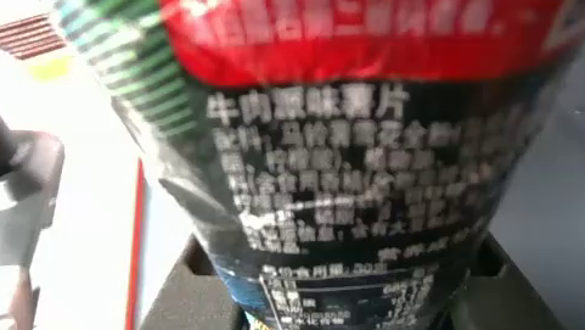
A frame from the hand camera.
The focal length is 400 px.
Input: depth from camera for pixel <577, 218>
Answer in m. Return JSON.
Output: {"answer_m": 0.234}
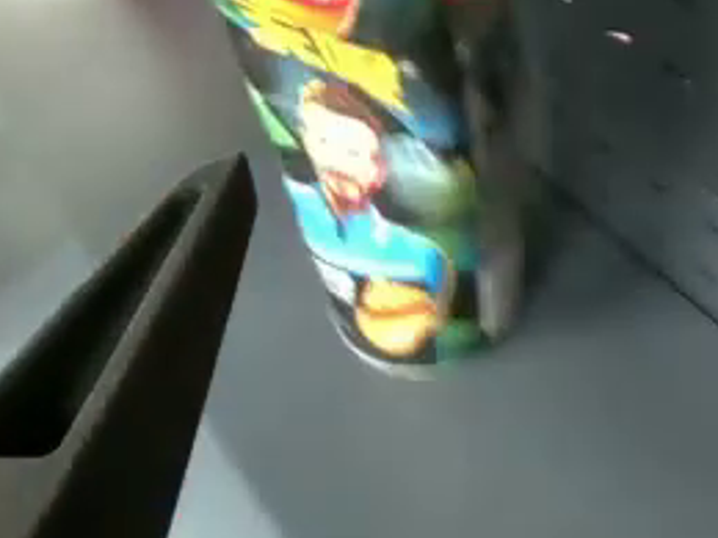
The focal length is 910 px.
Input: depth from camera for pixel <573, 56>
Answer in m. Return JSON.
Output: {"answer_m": 0.301}
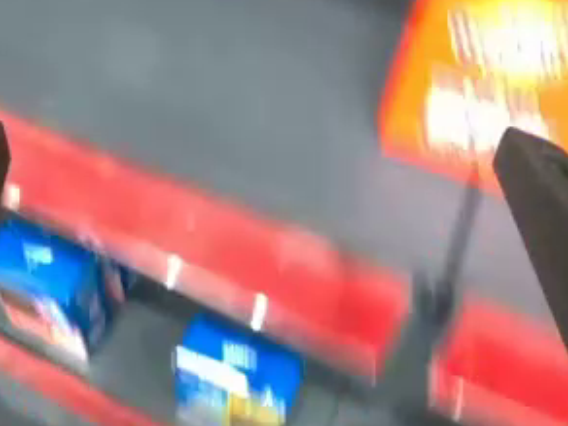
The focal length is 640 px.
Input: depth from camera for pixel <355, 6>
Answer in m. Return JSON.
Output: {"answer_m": 0.324}
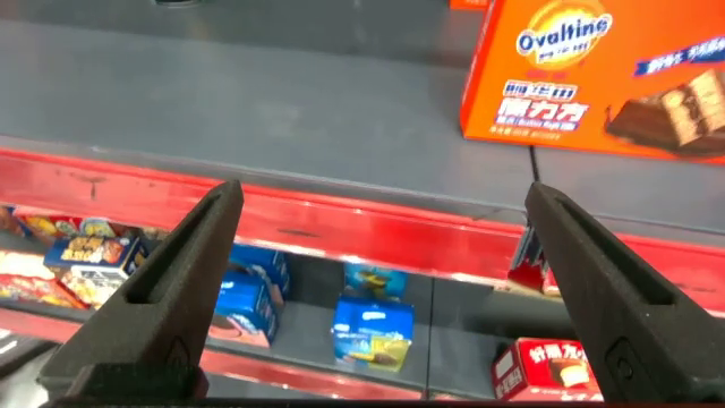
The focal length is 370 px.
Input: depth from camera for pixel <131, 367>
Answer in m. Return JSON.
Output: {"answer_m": 0.062}
